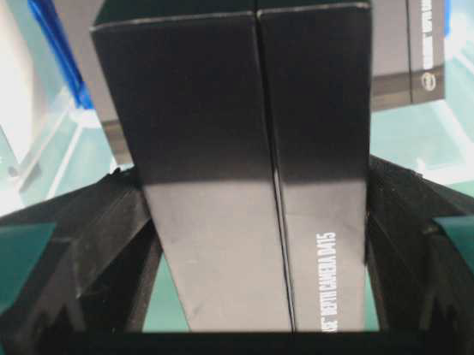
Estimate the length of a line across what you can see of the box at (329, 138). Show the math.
Actual span: about 2.1 cm
Endpoints: (273, 138), (369, 138)
Span in the image = 369 - 273 = 96 px
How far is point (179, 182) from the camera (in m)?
0.12
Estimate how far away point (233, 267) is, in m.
0.14
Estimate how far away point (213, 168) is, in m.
0.12
